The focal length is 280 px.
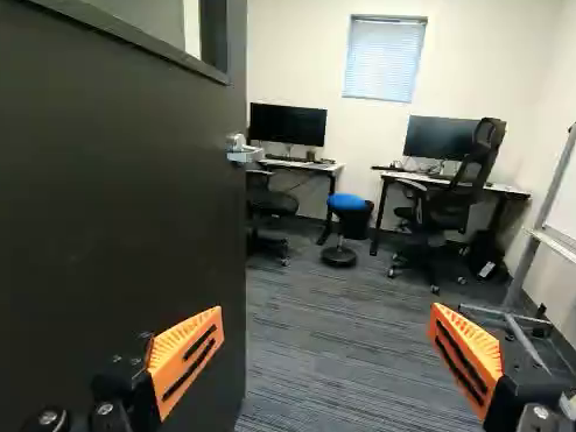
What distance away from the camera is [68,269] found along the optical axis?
23.7 centimetres

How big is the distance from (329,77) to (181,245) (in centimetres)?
299.8

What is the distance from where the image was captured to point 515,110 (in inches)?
97.29

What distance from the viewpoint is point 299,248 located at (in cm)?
268.5

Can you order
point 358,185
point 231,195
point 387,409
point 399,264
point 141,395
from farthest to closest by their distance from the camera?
point 358,185 → point 399,264 → point 387,409 → point 231,195 → point 141,395

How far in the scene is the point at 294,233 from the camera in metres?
3.097

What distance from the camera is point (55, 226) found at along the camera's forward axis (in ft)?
0.732

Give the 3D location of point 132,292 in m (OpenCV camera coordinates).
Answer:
(-0.171, 0.086, 0.319)

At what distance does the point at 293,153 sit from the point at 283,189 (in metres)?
0.450

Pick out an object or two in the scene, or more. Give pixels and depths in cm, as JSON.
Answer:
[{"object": "dark door", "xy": [88, 214], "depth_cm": 25.2}, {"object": "office chair", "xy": [449, 203], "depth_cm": 190.3}, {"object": "blue stool", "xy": [346, 203], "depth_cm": 216.1}]

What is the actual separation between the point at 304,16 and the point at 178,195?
3.172 meters

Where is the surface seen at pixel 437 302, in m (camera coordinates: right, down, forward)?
(1.086, 0.621, 1.853)

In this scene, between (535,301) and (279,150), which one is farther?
(279,150)

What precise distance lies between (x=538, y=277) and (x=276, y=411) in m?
1.988

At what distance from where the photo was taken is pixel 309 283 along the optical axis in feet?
6.724

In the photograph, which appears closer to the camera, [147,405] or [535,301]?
[147,405]

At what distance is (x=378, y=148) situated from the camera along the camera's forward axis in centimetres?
296.1

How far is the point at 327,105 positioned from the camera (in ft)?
9.998
